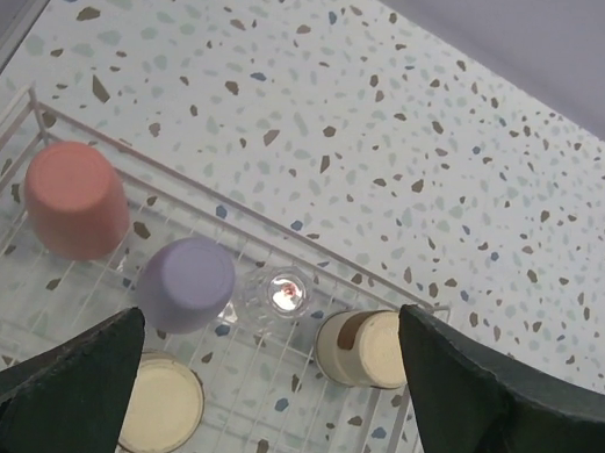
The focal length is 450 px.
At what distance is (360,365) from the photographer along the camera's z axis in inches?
14.67

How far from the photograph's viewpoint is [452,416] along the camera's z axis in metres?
0.100

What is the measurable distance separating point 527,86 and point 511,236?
10.45 inches

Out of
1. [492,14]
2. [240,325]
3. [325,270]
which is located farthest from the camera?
[492,14]

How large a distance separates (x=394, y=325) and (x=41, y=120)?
13.42 inches

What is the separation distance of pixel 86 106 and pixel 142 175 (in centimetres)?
9.2

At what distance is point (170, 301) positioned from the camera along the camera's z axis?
0.309 metres

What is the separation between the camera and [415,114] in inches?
24.99

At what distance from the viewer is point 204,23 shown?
0.545 meters

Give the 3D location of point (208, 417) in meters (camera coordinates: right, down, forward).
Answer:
(-0.092, 0.187, 0.436)

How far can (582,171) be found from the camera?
29.25 inches

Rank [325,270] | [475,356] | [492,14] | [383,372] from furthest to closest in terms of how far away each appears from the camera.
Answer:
[492,14] → [325,270] → [383,372] → [475,356]

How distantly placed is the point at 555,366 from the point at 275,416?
0.410 meters

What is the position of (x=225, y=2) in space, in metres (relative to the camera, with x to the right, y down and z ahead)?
(-0.095, -0.277, 0.564)

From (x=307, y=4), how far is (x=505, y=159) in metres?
0.365

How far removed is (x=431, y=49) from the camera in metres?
0.679

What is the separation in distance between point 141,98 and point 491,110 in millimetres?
508

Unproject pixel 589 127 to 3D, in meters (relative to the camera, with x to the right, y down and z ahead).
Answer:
(0.488, -0.169, 0.773)

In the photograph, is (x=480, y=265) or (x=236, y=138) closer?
(x=236, y=138)

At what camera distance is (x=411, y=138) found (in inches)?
24.48

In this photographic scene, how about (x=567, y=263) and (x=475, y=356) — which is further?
(x=567, y=263)

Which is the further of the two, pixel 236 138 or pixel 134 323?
pixel 236 138

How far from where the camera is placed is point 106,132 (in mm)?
469
